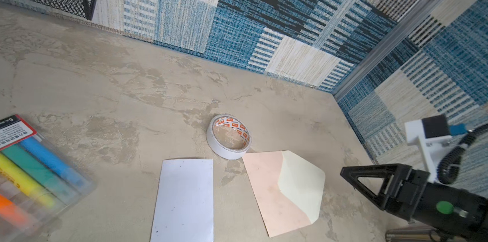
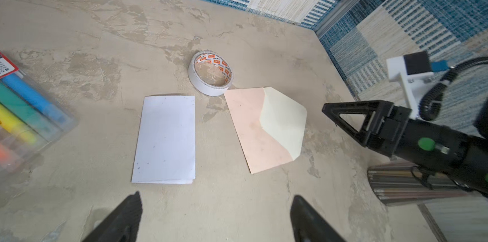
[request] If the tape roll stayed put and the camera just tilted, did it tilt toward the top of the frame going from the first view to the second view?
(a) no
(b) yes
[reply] (a)
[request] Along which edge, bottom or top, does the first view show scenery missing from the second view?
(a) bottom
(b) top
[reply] (b)
